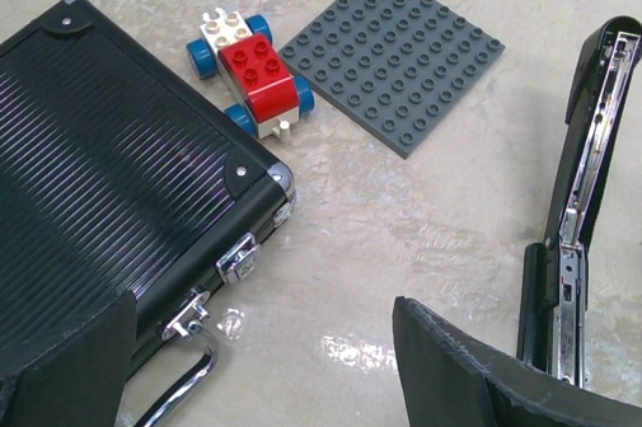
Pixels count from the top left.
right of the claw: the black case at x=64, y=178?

No.

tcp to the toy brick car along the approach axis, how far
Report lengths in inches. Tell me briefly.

Estimated 9.1 in.

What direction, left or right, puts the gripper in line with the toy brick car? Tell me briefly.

Left, I think.

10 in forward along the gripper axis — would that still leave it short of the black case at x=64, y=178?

No.

